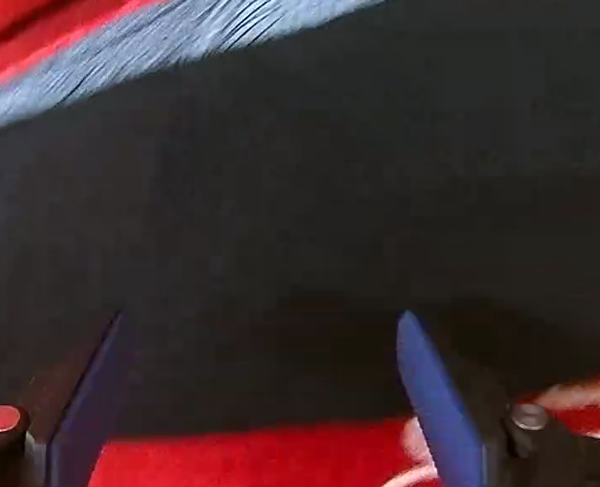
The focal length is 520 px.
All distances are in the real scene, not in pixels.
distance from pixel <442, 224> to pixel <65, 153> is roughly 17 centimeters
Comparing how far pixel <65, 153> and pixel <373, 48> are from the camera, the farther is pixel <65, 153>.
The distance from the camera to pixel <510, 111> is 15 centimeters.
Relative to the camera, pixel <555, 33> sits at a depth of 15 centimeters.
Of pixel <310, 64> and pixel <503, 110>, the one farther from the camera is pixel <310, 64>.
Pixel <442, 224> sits 16 centimeters from the camera.
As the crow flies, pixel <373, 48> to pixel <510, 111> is 5 centimeters.
